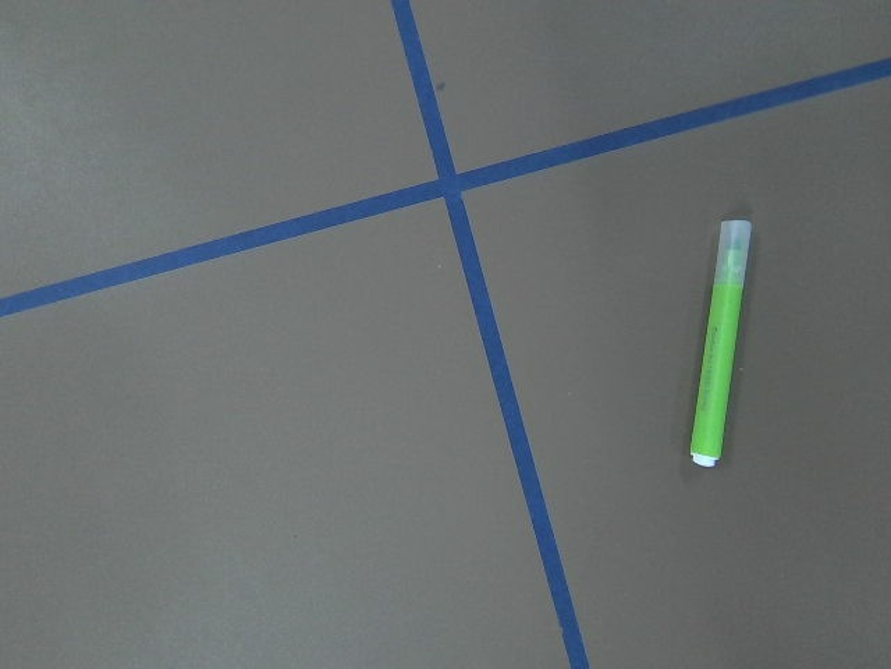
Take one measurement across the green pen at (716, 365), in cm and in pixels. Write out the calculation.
True size ~ 13.5 cm
Opposite edges: (703, 466), (737, 220)
Size in pixels = sqrt((737 - 703)**2 + (466 - 220)**2) = 248 px
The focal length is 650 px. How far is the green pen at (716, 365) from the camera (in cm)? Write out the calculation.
Distance = focal length * true size / size in pixels = 650 * 13.5 / 248 = 35.4 cm
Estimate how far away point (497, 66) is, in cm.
36.4
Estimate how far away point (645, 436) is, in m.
0.365
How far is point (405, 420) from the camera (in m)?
0.367
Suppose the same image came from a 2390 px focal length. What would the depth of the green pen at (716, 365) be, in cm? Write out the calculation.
Distance = focal length * true size / size in pixels = 2390 * 13.5 / 248 = 130.1 cm
